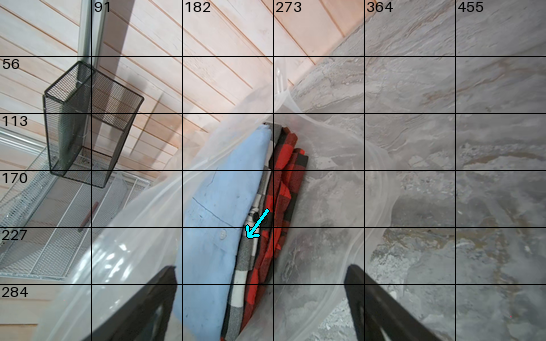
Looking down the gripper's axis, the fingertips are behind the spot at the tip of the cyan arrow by 12 centimeters.
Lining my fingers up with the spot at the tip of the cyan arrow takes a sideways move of 2 centimeters to the left.
